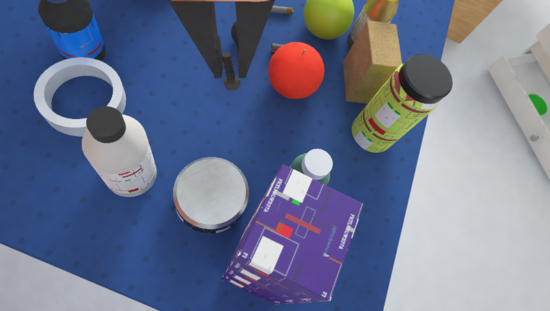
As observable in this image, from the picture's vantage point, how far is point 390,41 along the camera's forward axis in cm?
47.7

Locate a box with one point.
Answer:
(371, 61)

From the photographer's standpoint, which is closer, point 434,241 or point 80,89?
point 80,89

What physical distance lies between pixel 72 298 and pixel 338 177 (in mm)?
906

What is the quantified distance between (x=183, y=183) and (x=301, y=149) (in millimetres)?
165

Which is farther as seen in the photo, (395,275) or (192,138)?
(395,275)

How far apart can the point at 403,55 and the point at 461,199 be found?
0.97m

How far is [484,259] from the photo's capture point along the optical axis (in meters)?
1.29

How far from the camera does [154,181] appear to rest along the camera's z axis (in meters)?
0.44

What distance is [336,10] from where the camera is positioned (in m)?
0.52

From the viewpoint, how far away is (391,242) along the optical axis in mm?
471

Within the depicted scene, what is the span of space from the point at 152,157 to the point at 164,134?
70mm

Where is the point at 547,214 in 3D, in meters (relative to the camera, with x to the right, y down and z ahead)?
(1.039, 0.226, 1.413)

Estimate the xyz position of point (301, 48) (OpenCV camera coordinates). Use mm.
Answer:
(34, -137, 475)

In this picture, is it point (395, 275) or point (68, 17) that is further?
point (395, 275)

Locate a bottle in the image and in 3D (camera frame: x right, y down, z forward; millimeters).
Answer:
[119, 151], at (-142, -3, 338)

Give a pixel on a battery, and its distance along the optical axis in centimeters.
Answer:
[281,10], 57.2 centimeters

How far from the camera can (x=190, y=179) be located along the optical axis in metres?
0.42

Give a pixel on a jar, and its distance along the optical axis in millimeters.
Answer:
[402,102], 402 millimeters

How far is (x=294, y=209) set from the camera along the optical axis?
0.25m

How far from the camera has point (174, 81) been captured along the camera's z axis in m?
0.50
